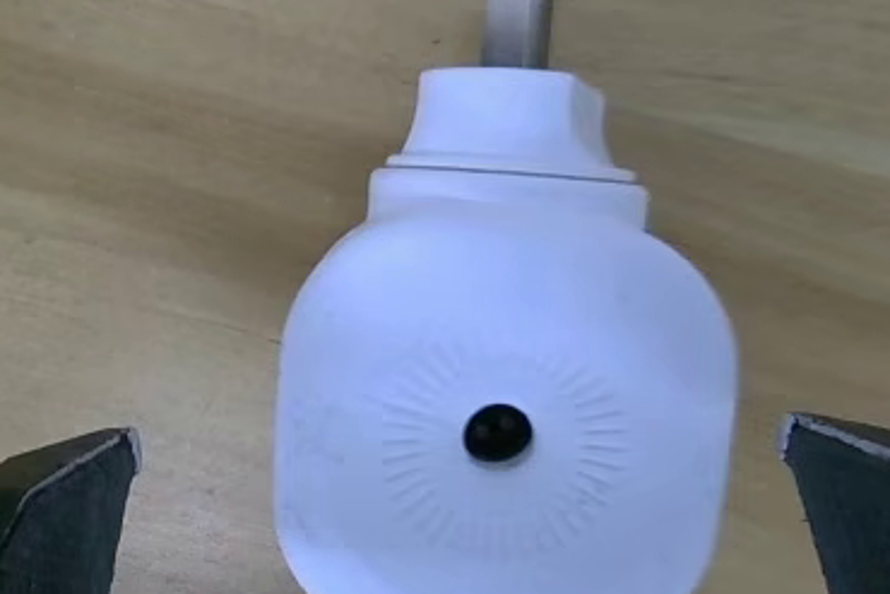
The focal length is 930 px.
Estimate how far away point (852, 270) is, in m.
0.14
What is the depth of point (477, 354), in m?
0.10
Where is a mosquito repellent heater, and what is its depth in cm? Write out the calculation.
Position in the image: (506, 462)
Opposite edges: (305, 287), (727, 320)
Size in the image = √((727 - 305)² + (320 - 287)²) = 423 px
Physical size ≈ 4.9 cm
Distance = focal length × physical size / size in the image = 930 × 4.9 / 423 = 10.8 cm
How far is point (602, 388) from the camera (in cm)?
10.4
